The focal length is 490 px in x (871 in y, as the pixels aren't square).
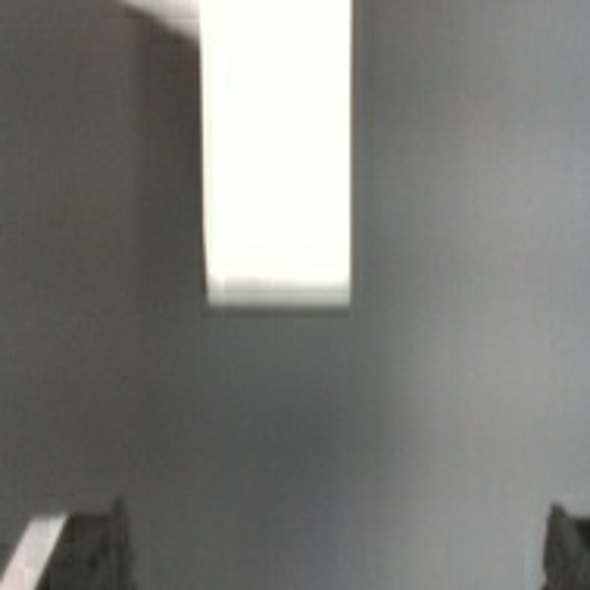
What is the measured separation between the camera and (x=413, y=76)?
0.152m

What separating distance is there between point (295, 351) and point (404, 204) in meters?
0.042

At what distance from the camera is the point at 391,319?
152 mm

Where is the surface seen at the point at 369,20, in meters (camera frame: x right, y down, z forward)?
(0.023, -0.048, 0.151)

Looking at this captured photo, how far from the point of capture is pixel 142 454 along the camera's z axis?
0.146 meters

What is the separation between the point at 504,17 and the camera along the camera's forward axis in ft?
0.508

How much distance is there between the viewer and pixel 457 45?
0.504 feet

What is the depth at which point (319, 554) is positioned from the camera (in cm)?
15.0

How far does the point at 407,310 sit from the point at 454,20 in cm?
5.3

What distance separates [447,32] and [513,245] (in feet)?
0.141

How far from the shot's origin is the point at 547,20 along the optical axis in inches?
6.14

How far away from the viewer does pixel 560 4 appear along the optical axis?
156 millimetres

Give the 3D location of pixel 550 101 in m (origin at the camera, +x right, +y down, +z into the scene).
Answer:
(0.082, -0.035, 0.156)

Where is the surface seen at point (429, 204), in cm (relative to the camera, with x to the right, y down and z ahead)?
(4.2, -1.6, 15.3)

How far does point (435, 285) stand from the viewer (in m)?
0.153

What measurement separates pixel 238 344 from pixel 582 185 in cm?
11.3

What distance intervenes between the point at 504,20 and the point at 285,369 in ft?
0.304
